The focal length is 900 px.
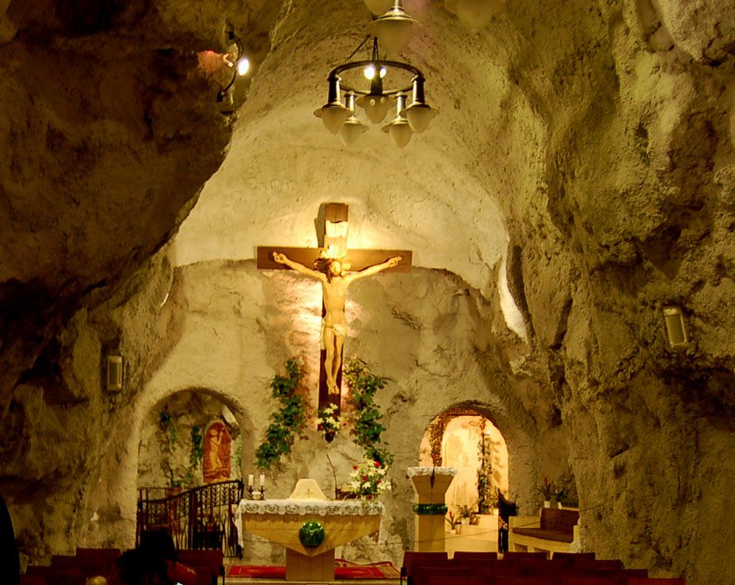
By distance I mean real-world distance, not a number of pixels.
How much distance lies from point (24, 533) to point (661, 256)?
578 cm

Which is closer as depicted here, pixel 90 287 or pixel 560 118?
pixel 90 287

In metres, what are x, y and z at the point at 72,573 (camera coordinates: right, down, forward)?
(-1.77, 1.68, 5.38)

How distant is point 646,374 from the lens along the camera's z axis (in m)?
8.06

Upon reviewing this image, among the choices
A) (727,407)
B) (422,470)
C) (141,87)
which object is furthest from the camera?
(422,470)

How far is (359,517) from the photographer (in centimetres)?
1043

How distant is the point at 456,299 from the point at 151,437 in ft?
22.3

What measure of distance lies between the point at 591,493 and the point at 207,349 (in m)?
6.42

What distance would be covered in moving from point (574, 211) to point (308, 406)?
6418 millimetres

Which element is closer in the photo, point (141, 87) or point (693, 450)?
point (141, 87)

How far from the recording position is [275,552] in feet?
42.4

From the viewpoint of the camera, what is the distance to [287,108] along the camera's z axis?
11555 millimetres

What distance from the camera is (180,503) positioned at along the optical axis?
1647 centimetres

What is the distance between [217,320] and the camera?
13398 millimetres

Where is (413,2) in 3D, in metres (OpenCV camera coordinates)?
(0.47, -2.92, 9.07)

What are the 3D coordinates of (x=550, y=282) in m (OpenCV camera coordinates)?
(2.01, -0.11, 9.86)

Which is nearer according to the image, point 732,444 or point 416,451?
point 732,444

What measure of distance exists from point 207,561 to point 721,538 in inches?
165

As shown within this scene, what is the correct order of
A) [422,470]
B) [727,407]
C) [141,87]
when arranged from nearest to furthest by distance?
1. [141,87]
2. [727,407]
3. [422,470]

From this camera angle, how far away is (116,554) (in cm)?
672

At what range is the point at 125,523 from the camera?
40.4ft

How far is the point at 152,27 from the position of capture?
5391 mm

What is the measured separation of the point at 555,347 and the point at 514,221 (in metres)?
1.73
